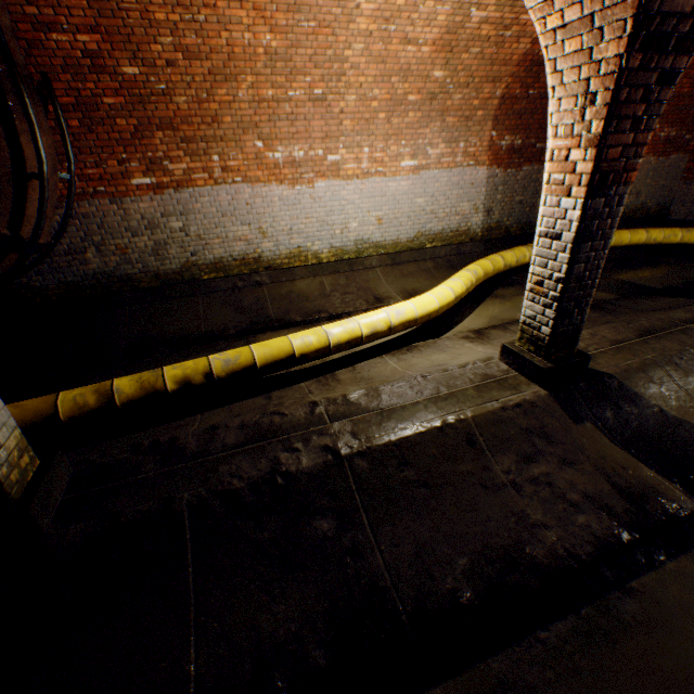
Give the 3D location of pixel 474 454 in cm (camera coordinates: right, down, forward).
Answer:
(113, 96, 308)

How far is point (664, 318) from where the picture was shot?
16.0 feet

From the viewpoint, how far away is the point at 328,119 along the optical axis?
6.25 meters

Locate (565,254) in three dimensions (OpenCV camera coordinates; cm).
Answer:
(198, -84, 314)

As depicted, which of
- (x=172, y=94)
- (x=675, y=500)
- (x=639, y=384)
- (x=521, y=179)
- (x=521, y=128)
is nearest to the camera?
(x=675, y=500)

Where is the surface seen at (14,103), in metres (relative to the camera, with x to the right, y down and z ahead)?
(-3.92, -2.87, 4.10)

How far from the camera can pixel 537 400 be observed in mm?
3465

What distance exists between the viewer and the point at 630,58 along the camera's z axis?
2.33m

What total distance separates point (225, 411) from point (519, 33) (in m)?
7.82

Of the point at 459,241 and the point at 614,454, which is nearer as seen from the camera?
the point at 614,454

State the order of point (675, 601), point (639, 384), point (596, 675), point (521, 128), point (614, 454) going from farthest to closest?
point (521, 128)
point (639, 384)
point (614, 454)
point (675, 601)
point (596, 675)

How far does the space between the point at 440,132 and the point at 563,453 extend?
21.8 ft

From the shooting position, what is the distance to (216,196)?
6.30 m

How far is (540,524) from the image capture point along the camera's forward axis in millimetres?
2658

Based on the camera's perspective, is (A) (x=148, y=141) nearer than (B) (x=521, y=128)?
Yes

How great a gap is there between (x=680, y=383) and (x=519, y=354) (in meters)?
1.81

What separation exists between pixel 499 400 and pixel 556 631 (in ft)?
5.91

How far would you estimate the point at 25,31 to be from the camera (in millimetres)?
4262

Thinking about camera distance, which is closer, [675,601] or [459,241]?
[675,601]

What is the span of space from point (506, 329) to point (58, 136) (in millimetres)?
7470

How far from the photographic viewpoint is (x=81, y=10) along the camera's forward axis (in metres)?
4.21

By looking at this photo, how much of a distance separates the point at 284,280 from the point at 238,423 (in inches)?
178

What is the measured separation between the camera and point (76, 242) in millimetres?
5922
